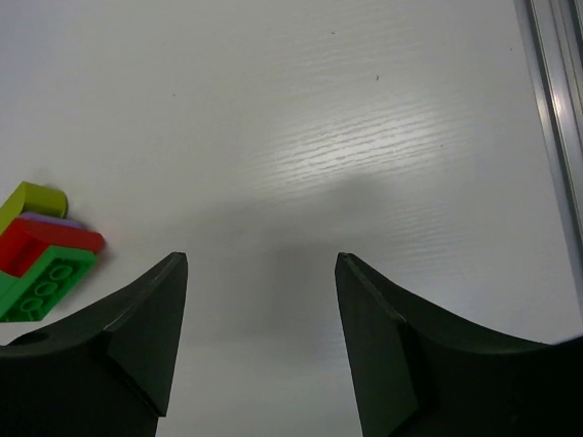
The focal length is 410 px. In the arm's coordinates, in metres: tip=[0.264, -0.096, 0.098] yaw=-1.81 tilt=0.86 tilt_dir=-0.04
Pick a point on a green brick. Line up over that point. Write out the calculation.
Green brick: at (31, 296)
Where the gripper would land: (301, 235)
Offset right in the image ≈ -0.166 m
Offset up in the image ≈ -0.037 m
Image right, in the arm's axes = (cos(yaw), sin(yaw)) = (cos(-1.81), sin(-1.81)) = (-0.237, -0.972)
Image up, in the arm's axes = (-sin(yaw), cos(yaw)) = (0.972, -0.237)
Move = offset right × image right + offset up × image up = -0.166 × (-0.237, -0.972) + (-0.037) × (0.972, -0.237) = (0.003, 0.170) m
Target = tip + move = (0.264, -0.096) + (0.003, 0.170) = (0.267, 0.074) m
Distance to move = √(0.003² + 0.170²) = 0.170 m
Lined up already (within 0.02 m)? 0.170 ≥ 0.02, so no
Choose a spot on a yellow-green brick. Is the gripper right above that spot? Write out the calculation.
Yellow-green brick: at (33, 198)
Where the gripper would land: (301, 235)
Offset right in the image ≈ -0.176 m
Offset up in the image ≈ 0.024 m
Image right, in the arm's axes = (cos(yaw), sin(yaw)) = (cos(-1.81), sin(-1.81)) = (-0.237, -0.972)
Image up, in the arm's axes = (-sin(yaw), cos(yaw)) = (0.972, -0.237)
Move = offset right × image right + offset up × image up = -0.176 × (-0.237, -0.972) + 0.024 × (0.972, -0.237) = (0.065, 0.165) m
Target = tip + move = (0.264, -0.096) + (0.065, 0.165) = (0.329, 0.069) m
Distance to move = √(0.065² + 0.165²) = 0.177 m
Lined up (within 0.02 m)? 0.177 ≥ 0.02, so no
